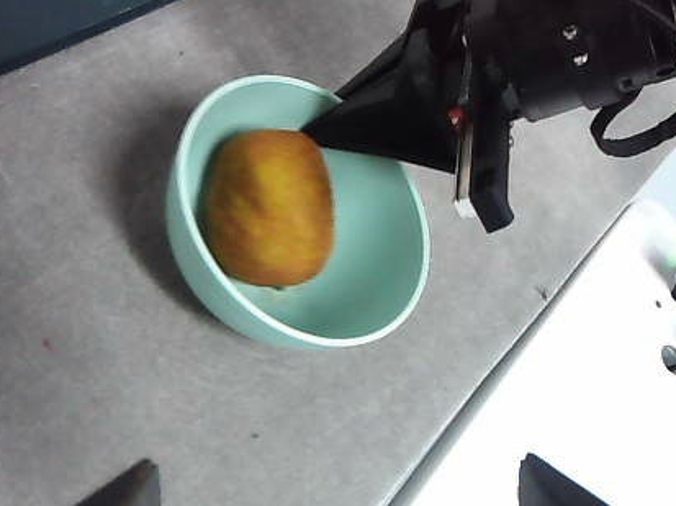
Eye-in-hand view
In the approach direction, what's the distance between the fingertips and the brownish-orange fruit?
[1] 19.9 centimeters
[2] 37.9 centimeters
1
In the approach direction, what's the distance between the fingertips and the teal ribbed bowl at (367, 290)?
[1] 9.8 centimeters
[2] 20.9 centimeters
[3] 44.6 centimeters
2
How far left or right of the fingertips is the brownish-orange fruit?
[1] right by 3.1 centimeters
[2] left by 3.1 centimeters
2
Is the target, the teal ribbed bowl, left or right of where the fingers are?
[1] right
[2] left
1
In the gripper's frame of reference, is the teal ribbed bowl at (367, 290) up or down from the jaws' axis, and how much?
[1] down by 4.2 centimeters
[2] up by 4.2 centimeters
1
